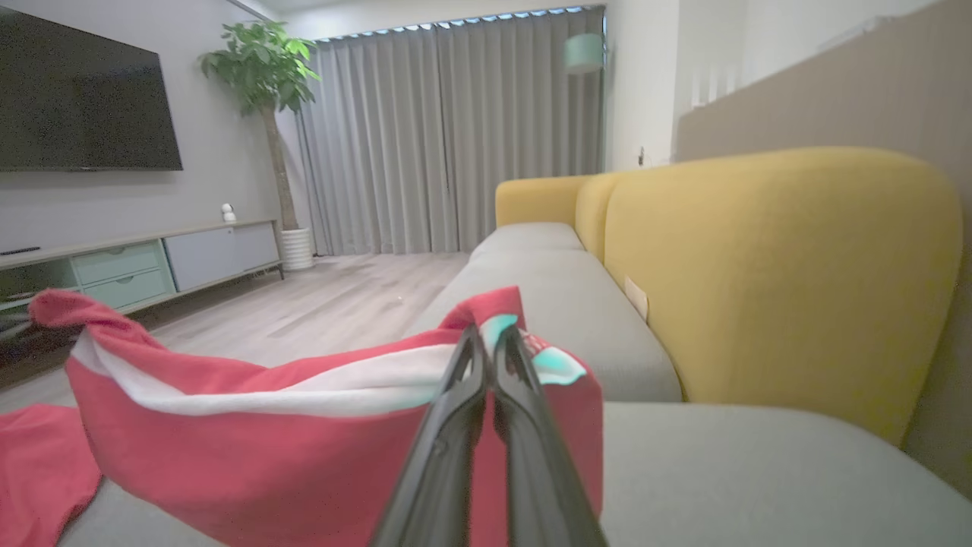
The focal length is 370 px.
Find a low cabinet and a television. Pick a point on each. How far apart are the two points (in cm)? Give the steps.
Low cabinet: at (152, 261), depth ≈ 196.7 cm
Television: at (83, 99), depth ≈ 182.2 cm
Difference across the image ≈ 89.0 cm
Depth difference = 196.7 - 182.2 = 14.5 cm
Straight-line distance = √(difference across the image² + depth difference²) = √(89.0² + 14.5²) = 90.2 cm
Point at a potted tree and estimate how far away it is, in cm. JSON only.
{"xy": [261, 75], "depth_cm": 279.2}
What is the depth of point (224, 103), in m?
2.834
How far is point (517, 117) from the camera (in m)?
3.495
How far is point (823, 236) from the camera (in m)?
0.469
